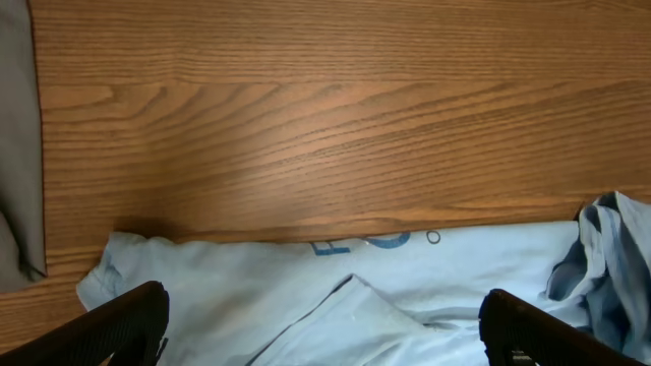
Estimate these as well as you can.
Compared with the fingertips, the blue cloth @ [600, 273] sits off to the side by 293 mm right.
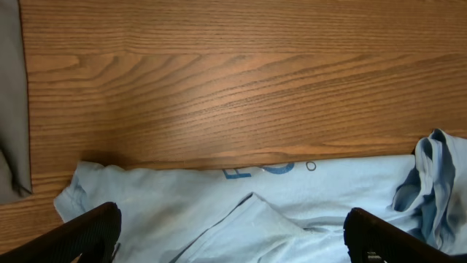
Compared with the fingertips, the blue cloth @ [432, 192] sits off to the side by 299 mm right.
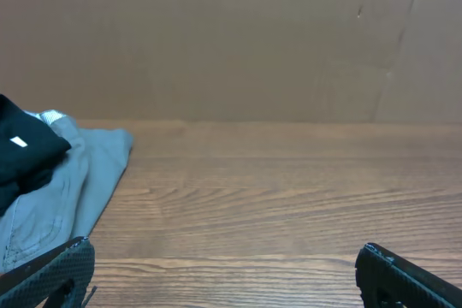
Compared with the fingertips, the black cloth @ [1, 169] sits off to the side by 232 mm left.
